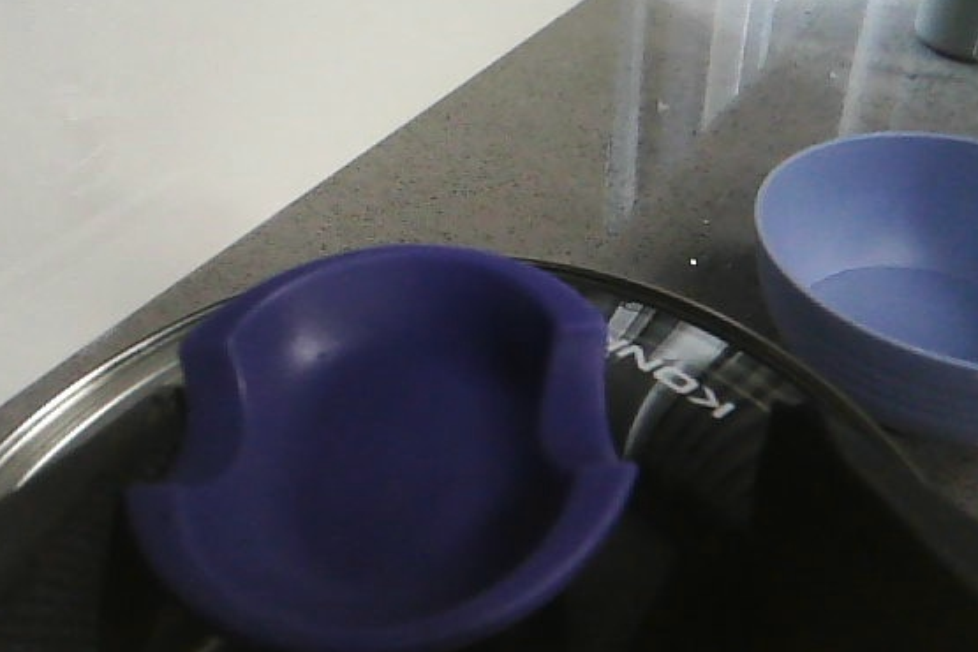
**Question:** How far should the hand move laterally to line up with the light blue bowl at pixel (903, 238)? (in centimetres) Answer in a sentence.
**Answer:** Compared with the fingertips, the light blue bowl at pixel (903, 238) sits off to the side by 19.2 cm to the right.

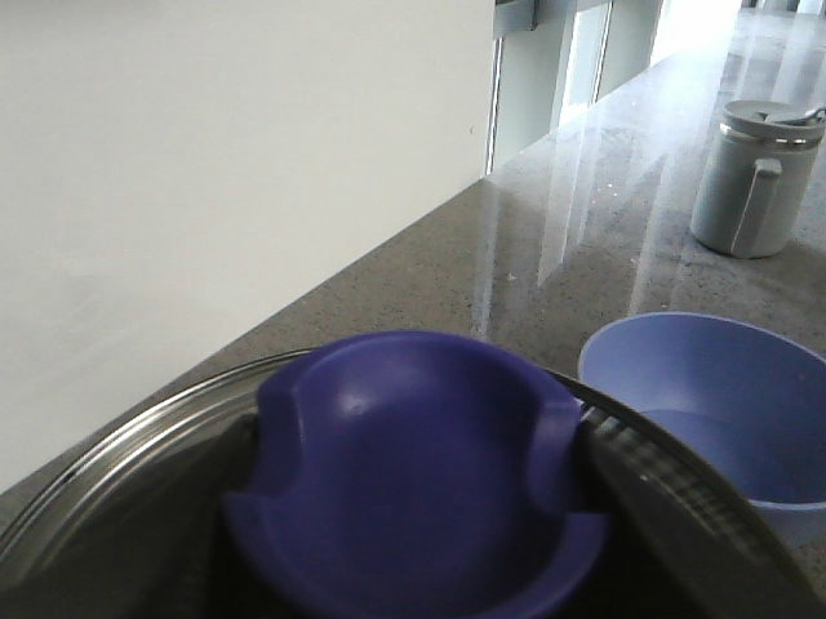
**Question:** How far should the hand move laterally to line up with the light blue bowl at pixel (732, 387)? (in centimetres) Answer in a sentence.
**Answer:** Compared with the fingertips, the light blue bowl at pixel (732, 387) sits off to the side by 20.4 cm to the right.

